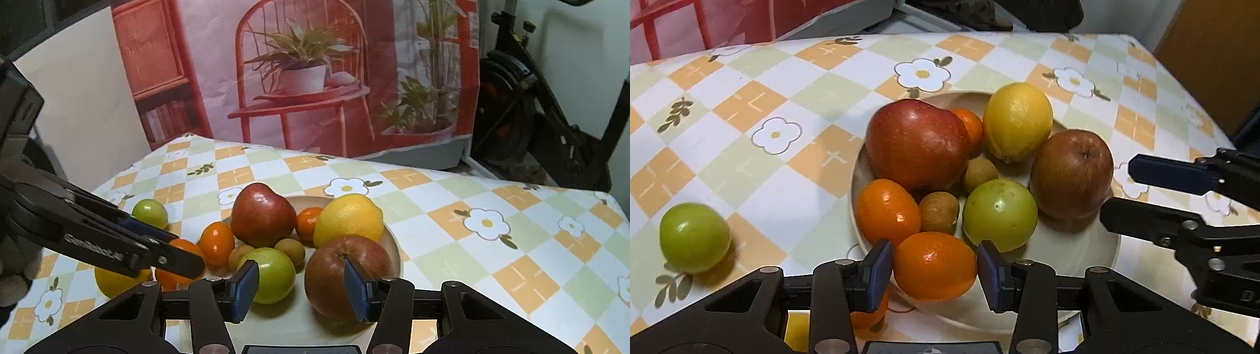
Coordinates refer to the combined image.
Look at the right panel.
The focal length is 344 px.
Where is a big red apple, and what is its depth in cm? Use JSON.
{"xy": [914, 143], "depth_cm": 20.3}
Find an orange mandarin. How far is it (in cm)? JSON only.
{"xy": [935, 271], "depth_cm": 14.1}
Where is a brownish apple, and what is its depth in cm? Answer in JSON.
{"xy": [1071, 174], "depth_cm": 21.0}
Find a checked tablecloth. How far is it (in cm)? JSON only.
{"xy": [757, 141], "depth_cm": 25.5}
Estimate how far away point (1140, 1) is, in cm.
104.4
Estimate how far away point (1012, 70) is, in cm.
36.4
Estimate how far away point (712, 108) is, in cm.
27.0
